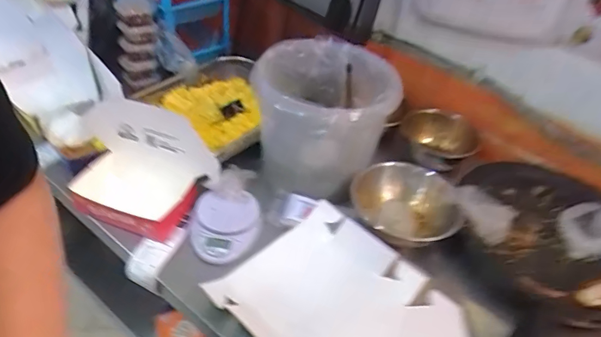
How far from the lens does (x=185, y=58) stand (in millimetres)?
1033

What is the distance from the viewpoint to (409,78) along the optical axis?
1.037 meters

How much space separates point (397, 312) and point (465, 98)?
0.564 m

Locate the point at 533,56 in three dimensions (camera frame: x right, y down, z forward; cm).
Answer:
(45.3, -21.8, 83.0)

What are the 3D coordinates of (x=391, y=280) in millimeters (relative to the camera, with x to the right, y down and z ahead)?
(146, 179, 684)

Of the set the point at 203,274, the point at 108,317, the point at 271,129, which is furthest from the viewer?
the point at 108,317

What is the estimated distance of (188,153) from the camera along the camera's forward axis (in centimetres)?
74.1

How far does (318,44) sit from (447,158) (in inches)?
13.94

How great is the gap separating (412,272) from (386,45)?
556 mm

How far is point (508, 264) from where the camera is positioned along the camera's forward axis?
2.361 feet

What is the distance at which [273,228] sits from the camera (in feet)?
2.518

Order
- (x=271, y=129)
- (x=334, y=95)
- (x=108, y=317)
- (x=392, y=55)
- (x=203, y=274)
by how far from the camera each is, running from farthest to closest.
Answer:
(x=108, y=317), (x=392, y=55), (x=334, y=95), (x=271, y=129), (x=203, y=274)

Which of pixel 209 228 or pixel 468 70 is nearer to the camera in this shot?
pixel 209 228

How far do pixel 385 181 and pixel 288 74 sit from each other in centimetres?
29.6

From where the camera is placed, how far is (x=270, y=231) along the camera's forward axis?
765mm

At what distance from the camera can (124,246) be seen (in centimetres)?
71.0

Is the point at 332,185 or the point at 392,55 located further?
the point at 392,55

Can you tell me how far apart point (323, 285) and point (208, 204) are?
0.802 ft

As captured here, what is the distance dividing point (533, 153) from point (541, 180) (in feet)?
0.220

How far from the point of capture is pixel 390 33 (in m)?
1.022

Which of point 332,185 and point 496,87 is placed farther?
point 496,87

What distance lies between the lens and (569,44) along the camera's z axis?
2.522 feet

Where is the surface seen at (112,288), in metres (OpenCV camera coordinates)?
(-0.555, 0.357, 1.263)
